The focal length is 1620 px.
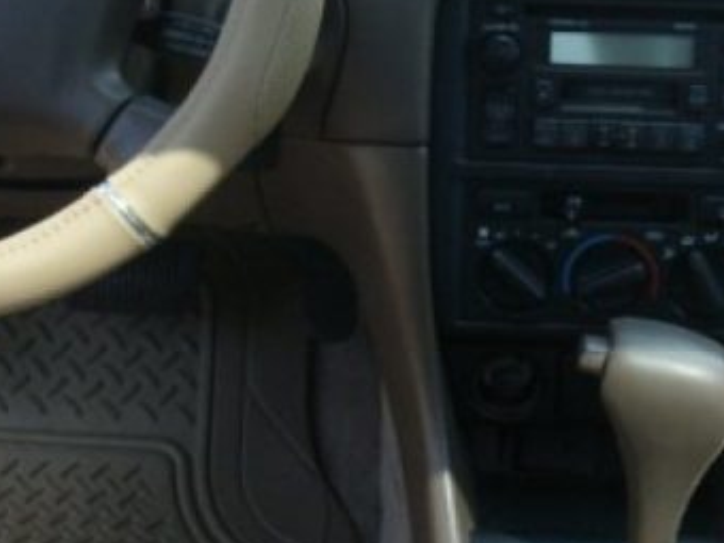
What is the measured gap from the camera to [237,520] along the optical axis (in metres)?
2.19

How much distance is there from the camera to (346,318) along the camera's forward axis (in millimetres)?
2216

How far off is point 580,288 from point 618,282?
40 millimetres

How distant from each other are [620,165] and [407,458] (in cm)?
43

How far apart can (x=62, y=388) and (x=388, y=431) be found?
0.51m

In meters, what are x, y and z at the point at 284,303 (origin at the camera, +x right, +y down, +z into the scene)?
(-0.11, 0.04, 2.32)

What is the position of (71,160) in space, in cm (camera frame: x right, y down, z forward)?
(-28, -11, 155)

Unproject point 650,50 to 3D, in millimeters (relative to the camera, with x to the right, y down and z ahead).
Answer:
(276, -212, 1544)

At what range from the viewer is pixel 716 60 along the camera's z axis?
5.05 feet

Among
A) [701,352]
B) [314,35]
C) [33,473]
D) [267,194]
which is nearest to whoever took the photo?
[314,35]

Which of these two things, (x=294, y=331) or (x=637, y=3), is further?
(x=294, y=331)

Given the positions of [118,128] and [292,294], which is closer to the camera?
[118,128]

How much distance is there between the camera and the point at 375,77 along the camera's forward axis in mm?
1553

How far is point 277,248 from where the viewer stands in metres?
2.28

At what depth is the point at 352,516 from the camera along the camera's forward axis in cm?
218

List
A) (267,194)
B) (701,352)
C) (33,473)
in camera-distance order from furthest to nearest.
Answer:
(33,473) → (267,194) → (701,352)

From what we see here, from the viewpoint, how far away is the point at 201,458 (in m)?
2.25

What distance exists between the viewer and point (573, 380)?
5.75 feet

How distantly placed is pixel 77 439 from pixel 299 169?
2.53 ft

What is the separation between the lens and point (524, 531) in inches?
68.8

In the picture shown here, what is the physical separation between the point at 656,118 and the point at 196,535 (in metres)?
0.94

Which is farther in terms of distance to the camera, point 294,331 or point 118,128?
point 294,331

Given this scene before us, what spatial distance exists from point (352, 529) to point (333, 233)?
548 millimetres
